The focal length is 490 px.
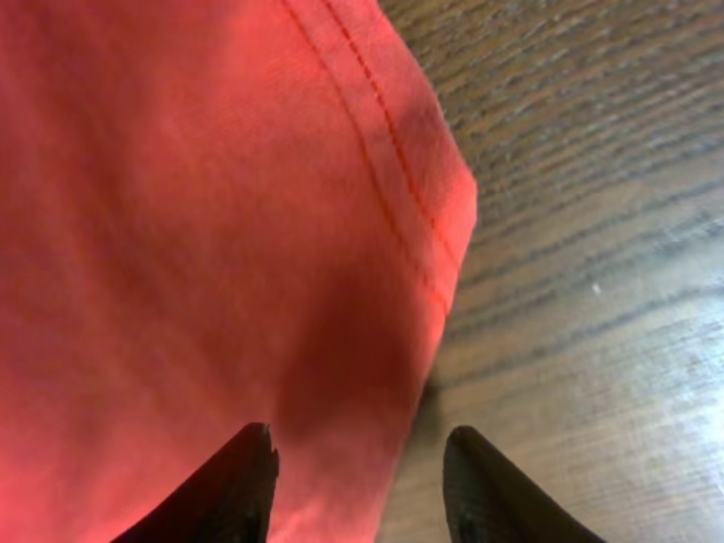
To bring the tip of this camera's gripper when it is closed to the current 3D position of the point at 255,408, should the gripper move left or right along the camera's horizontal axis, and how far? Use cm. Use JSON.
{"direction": "left", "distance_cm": 2.3}

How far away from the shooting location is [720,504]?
9.9 centimetres

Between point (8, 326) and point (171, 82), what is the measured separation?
7.1cm

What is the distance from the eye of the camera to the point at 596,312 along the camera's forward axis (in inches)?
3.68

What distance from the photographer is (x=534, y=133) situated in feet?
0.287

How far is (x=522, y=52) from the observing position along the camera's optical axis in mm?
84

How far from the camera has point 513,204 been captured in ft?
0.298

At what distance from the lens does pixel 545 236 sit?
9.1 centimetres

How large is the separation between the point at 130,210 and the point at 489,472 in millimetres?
86

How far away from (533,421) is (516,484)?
36 mm

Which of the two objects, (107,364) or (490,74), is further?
(107,364)

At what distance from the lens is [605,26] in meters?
0.082

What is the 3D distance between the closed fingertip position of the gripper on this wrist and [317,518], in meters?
0.032

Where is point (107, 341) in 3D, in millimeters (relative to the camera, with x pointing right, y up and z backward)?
(-58, -16, -112)

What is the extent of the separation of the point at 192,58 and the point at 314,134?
2.8 centimetres

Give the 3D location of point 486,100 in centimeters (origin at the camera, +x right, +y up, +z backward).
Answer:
(2.2, 3.1, -8.7)

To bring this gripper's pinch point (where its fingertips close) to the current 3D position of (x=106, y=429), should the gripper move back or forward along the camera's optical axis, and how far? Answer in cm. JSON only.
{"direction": "forward", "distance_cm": 2.3}

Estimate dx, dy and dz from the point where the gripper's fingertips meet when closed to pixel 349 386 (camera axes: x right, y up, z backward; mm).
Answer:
(-2, 10, -10)

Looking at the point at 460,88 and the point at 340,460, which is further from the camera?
the point at 340,460

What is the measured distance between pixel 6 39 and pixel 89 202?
35mm

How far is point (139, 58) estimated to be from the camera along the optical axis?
9.4 centimetres

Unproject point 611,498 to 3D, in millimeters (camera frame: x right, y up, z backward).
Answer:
(52, -48, -102)

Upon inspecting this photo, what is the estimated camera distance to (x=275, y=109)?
0.305 feet

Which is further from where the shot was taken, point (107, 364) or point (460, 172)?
point (107, 364)

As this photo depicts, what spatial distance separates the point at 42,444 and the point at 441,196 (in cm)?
11.5
